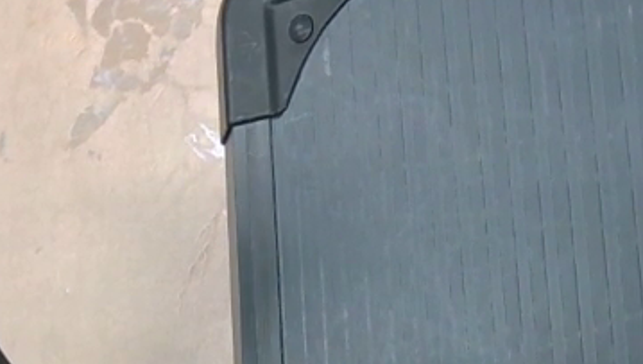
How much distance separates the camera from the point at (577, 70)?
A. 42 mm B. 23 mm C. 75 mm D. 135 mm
D
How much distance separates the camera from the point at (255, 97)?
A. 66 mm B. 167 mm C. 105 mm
B
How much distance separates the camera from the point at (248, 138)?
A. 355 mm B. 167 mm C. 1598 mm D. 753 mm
B
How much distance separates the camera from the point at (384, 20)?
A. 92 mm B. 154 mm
B
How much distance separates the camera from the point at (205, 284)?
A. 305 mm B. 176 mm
A
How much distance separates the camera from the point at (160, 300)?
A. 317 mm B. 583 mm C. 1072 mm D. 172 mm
A
